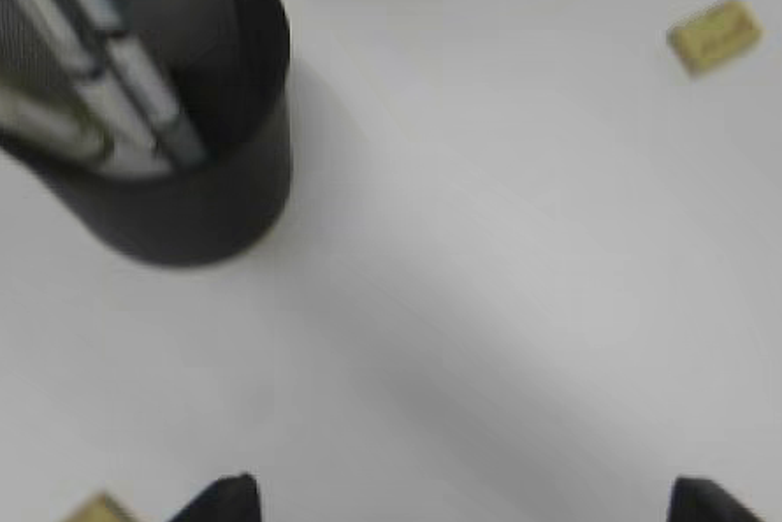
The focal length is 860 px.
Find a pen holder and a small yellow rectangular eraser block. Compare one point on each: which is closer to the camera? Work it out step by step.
Pen holder: at (206, 13), depth ≈ 24.2 cm
Small yellow rectangular eraser block: at (721, 32), depth ≈ 33.6 cm
Comparison: 24.2 < 33.6
Closer: pen holder
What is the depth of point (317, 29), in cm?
32.4
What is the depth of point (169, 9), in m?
0.24
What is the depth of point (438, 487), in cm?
30.5
